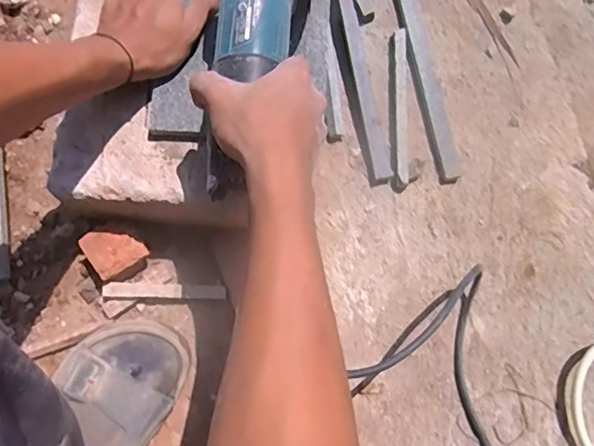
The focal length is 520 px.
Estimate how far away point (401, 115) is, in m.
0.561
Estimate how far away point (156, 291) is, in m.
0.518
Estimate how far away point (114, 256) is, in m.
0.505
